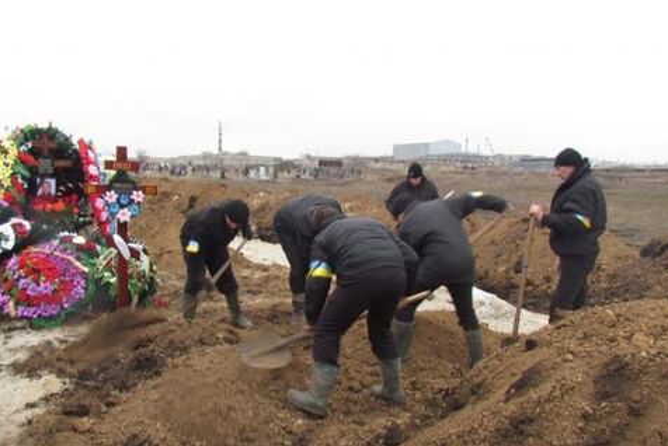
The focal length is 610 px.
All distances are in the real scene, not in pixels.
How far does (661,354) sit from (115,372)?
12.5 ft

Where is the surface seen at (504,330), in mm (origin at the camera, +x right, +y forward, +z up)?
(1955, 7163, -1237)

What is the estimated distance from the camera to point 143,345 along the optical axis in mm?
5266

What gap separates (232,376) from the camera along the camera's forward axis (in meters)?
4.21

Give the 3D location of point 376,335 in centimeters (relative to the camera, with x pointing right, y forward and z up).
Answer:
(30, 429, -79)

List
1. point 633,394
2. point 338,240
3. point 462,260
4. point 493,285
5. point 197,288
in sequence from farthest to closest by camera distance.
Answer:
1. point 493,285
2. point 197,288
3. point 462,260
4. point 338,240
5. point 633,394

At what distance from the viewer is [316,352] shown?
13.4ft

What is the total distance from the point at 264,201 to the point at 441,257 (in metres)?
14.3

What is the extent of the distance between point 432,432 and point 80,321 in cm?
443

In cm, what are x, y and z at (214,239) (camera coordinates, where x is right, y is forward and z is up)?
(-121, 610, -16)

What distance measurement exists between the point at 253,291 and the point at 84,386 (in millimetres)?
4259

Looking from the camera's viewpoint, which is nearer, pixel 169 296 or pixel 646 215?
pixel 169 296

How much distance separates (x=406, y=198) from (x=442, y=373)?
2637 millimetres

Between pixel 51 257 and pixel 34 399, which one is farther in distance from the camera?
pixel 51 257

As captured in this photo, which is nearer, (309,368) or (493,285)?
(309,368)

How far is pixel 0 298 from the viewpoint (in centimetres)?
627

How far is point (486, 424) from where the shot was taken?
11.0 ft

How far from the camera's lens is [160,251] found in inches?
444

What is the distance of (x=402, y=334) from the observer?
5246 mm

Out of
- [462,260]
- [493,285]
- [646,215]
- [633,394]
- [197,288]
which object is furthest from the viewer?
[646,215]

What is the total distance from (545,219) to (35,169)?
6821mm

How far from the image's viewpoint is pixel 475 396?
406cm

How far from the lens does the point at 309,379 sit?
4599 mm
